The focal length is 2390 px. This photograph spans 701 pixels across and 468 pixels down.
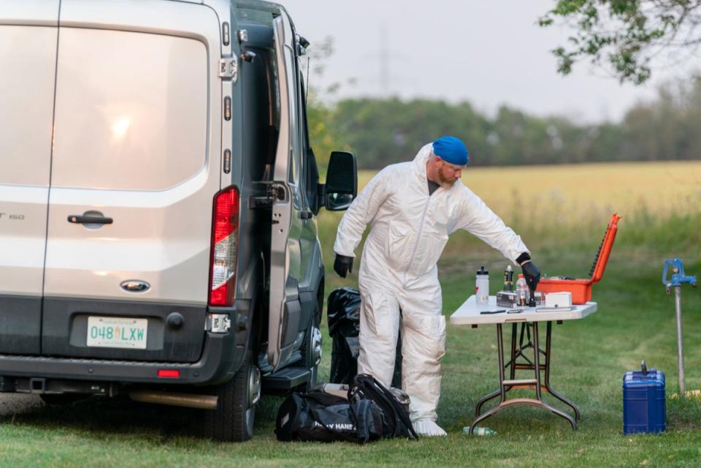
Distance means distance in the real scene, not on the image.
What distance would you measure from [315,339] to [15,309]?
14.8ft

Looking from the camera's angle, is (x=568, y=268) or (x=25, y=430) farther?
(x=568, y=268)

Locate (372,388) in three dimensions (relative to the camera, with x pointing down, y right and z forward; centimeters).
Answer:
(92, 13, 1426)

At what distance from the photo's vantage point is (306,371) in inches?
604

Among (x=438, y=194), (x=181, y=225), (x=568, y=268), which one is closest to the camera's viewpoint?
(x=181, y=225)

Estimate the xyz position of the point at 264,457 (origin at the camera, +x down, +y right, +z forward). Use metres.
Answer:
(1.16, -0.44, 12.39)

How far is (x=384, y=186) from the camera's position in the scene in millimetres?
15141

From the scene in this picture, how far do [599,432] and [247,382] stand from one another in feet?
10.2

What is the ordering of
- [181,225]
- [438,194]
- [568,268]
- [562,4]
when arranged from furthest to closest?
[568,268]
[562,4]
[438,194]
[181,225]

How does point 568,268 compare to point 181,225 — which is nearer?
point 181,225

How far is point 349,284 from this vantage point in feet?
122

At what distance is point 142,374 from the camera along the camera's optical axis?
11.9 meters

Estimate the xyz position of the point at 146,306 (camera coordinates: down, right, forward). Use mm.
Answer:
(357, -1014, 11883)

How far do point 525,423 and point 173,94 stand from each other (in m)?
5.08

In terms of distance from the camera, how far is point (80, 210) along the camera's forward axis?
11.9 meters

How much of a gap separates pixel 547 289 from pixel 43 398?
335cm

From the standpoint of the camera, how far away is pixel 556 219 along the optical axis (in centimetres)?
5472

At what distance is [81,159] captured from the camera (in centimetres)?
1194

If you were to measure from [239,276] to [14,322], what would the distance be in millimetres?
1157

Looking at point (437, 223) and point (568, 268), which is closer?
point (437, 223)

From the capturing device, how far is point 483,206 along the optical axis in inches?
604

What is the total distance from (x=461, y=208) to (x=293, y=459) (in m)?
3.42

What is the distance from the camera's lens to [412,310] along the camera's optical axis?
49.9ft
